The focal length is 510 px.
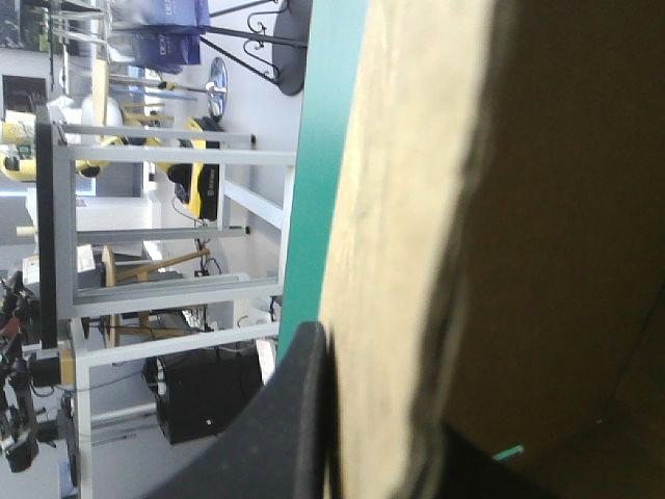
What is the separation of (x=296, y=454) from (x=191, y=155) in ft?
7.896

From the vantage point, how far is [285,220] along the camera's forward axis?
108.43 inches

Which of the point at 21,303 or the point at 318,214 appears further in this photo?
the point at 21,303

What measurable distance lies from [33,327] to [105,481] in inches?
38.13

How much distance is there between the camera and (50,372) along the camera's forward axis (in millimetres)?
2188

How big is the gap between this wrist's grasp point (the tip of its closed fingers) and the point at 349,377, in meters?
0.033

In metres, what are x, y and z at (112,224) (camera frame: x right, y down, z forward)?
(-2.174, 0.002, 5.212)

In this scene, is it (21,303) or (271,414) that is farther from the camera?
(21,303)

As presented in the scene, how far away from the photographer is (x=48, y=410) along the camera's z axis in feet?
8.215

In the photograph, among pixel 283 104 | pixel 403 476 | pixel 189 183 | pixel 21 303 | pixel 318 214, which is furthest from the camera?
pixel 189 183

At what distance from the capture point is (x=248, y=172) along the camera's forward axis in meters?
3.566

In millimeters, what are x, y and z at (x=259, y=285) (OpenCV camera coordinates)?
(-370, 330, 2749)

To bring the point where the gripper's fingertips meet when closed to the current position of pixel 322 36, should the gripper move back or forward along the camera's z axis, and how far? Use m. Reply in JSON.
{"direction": "forward", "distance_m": 0.394}

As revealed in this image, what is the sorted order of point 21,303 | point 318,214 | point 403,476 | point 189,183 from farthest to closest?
1. point 189,183
2. point 21,303
3. point 318,214
4. point 403,476

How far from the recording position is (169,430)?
97.65 inches

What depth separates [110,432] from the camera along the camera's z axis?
2890 mm

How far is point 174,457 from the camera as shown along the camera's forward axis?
2.877 metres

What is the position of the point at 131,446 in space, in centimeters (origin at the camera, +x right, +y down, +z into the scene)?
(-108.6, 123.0, 286.3)

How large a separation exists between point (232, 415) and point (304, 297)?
2315mm

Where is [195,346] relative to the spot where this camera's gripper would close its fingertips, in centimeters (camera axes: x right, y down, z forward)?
(-63.7, 55.8, 235.3)

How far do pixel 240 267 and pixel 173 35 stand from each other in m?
1.818

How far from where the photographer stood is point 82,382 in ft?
6.901

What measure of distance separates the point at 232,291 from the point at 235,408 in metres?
0.615

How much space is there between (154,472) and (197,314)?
1.839 m

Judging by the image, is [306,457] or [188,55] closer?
[306,457]

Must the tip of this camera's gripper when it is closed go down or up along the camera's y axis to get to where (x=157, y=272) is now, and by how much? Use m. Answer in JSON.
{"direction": "down", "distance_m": 0.412}

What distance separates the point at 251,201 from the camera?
10.585 feet
